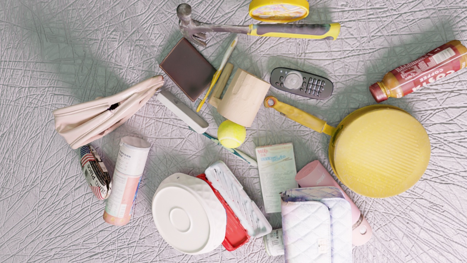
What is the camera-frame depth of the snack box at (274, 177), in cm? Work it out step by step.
Edges: (270, 145), (279, 212)
Physical span across the view ≈ 15.6 cm
Apparent span = √((279 - 270)² + (212 - 145)²) = 68 px
Focal length ≈ 330 px
Depth = focal length × physical span / apparent span = 330 × 15.6 / 68 = 75.7 cm
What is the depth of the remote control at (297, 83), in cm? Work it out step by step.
Edges: (270, 75), (332, 91)
Physical span across the view ≈ 13.9 cm
Apparent span = √((332 - 270)² + (91 - 75)²) = 64 px
Depth = focal length × physical span / apparent span = 330 × 13.9 / 64 = 71.7 cm
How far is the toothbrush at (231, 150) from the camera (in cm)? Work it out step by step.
Edges: (188, 126), (257, 166)
Physical span across the view ≈ 18.6 cm
Apparent span = √((257 - 188)² + (166 - 126)²) = 80 px
Depth = focal length × physical span / apparent span = 330 × 18.6 / 80 = 76.7 cm
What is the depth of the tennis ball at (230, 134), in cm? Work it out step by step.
Edges: (230, 120), (230, 148)
Physical span across the view ≈ 6.2 cm
Apparent span = 148 - 120 = 28 px
Depth = focal length × physical span / apparent span = 330 × 6.2 / 28 = 73.1 cm
